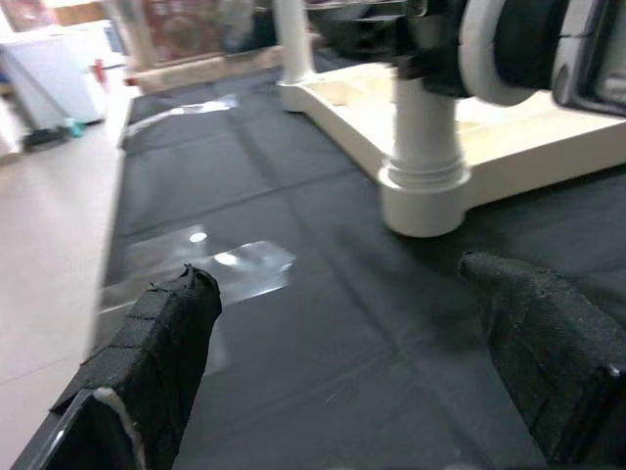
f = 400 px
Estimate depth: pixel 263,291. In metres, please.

0.251 m

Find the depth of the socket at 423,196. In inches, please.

9.8 in

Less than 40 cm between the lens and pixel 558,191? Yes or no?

Yes

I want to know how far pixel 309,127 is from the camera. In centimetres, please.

47.5 cm

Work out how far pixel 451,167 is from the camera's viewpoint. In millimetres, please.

245 mm

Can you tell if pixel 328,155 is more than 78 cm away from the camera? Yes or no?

No

